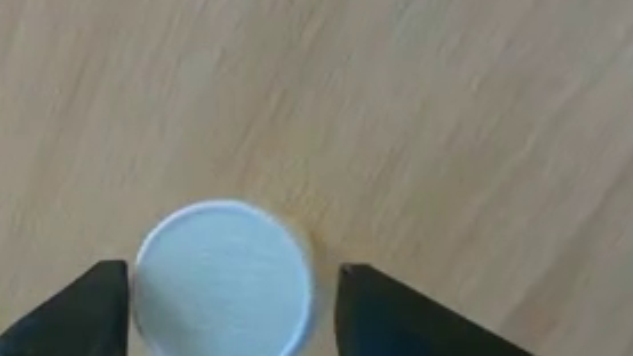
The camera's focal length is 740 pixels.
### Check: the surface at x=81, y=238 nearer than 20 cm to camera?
yep

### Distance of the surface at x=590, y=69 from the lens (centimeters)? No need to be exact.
16 cm

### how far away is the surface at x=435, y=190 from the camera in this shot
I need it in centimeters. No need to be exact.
16 cm

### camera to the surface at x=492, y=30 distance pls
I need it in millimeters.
162 mm

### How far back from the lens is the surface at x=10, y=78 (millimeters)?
165 mm

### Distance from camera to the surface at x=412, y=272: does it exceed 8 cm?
yep

